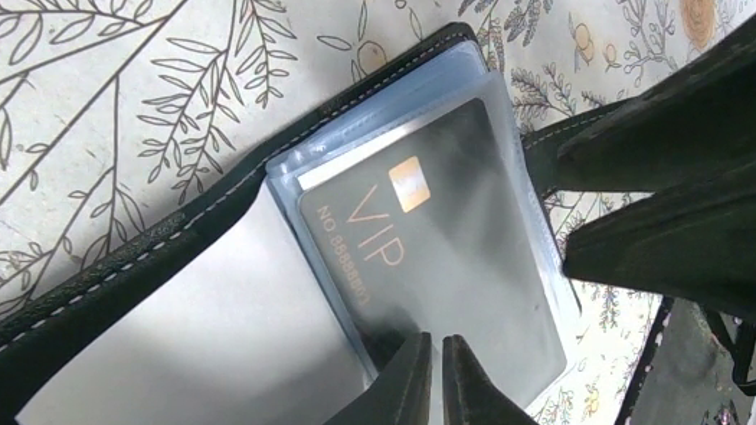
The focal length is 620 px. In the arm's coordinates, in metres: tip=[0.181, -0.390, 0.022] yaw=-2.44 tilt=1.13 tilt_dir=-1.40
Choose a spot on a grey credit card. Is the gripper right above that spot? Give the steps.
Grey credit card: pixel (414, 216)
Spot straight below the gripper: (397, 339)
Gap right in the image ≈ -0.006 m (measured parallel to the ground, though from here the point appears right of the landing spot)
Gap up in the image ≈ 0.030 m
Image right, in the arm's axes = (cos(yaw), sin(yaw)) = (cos(-2.44), sin(-2.44)) = (-0.764, -0.645)
Image up, in the arm's axes = (-sin(yaw), cos(yaw)) = (0.645, -0.764)
Move = gap right × image right + gap up × image up = -0.006 × (-0.764, -0.645) + 0.030 × (0.645, -0.764) = (0.024, -0.019) m
Goal = tip + move = (0.181, -0.390) + (0.024, -0.019) = (0.205, -0.409) m
Length of the move = √(0.024² + (-0.019)²) = 0.031 m
Lined up (within 0.02 m)? 0.031 ≥ 0.02, so no
